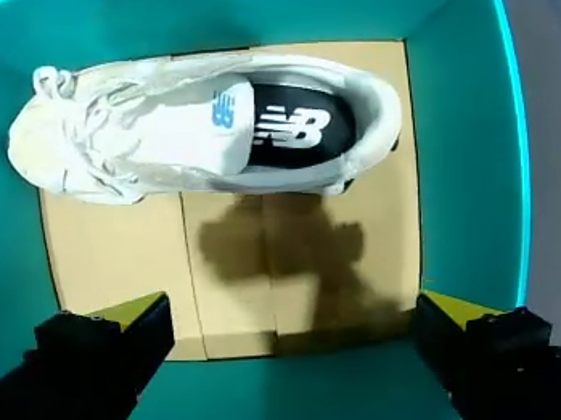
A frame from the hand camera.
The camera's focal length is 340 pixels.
Estimate depth: the shoe near 198,127. Report lengths in millimeters.
186 millimeters.
Estimate how far from the lens pixel 196,71 is. Report lengths in millimeters.
185 millimeters.
What's the camera depth reading for pixel 511,4? Report lengths in millimeters.
286 millimeters.
Report the point-to-point distance between the shoe near 198,127 and pixel 495,155. Report lengths in millimeters.
183 millimeters.
depth of pixel 10,259
Report lengths in millimeters.
209 millimeters.
What is the distance between the camera and pixel 365,164? Report lengths in millimeters.
179 millimeters.
What's the depth to pixel 238,82? Report lengths in millimeters.
197 millimeters.
Can you tell how far pixel 325,7 is from the camera? Report lengths in millimeters.
204 millimeters.
